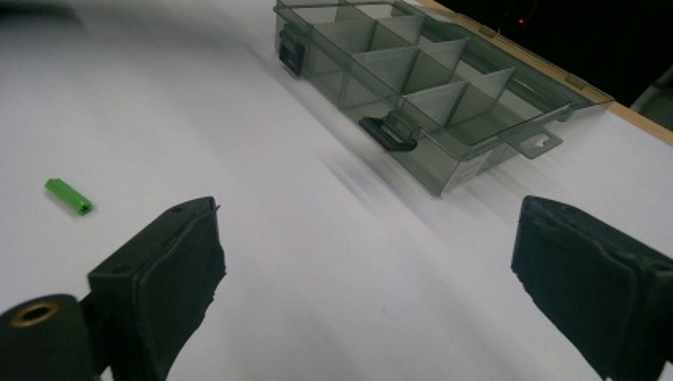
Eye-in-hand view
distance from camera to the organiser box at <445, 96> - 226 millimeters
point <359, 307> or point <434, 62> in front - Point <359, 307>
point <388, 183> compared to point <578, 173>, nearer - Point <388, 183>
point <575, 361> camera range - 155 millimeters
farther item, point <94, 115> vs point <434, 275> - Point <94, 115>
